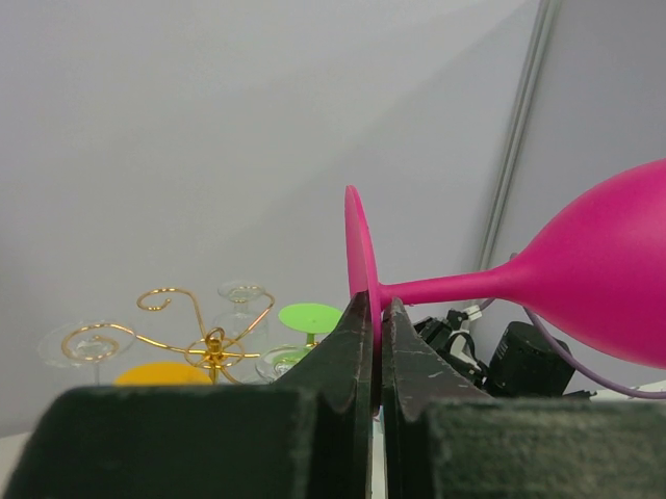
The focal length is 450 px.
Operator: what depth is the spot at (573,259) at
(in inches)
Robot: 5.2
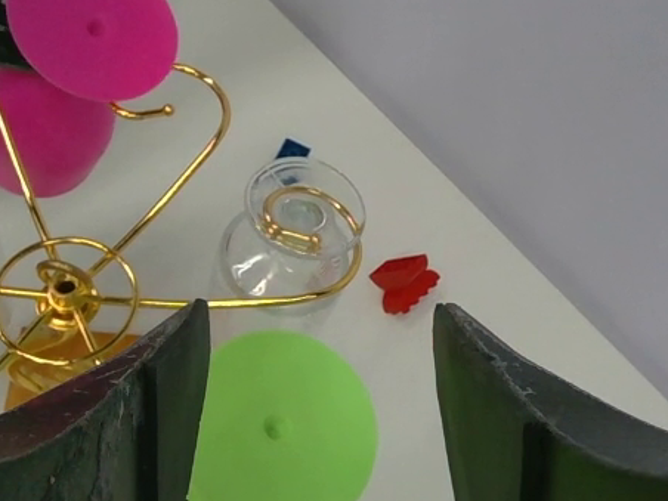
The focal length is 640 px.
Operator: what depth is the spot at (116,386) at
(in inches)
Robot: 3.6
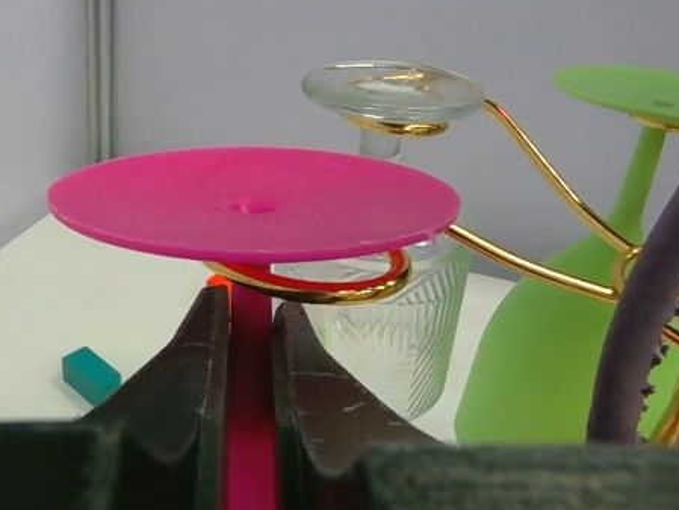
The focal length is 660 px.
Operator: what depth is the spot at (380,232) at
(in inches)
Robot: 4.2
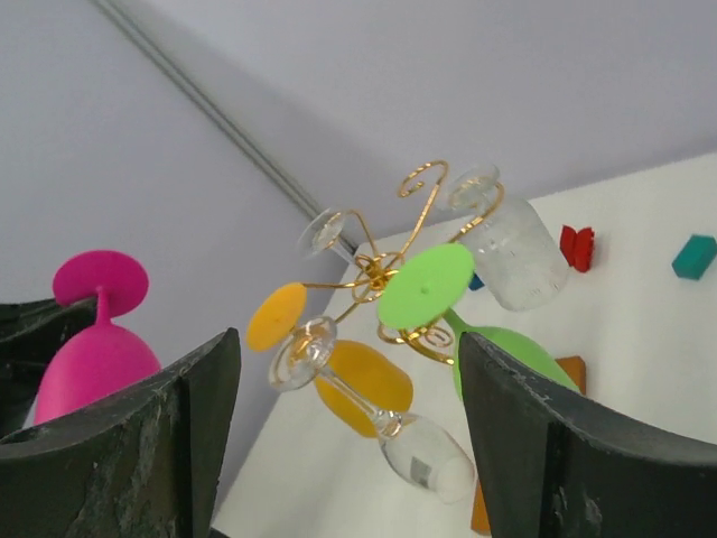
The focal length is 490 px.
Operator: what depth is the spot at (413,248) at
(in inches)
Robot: 41.1
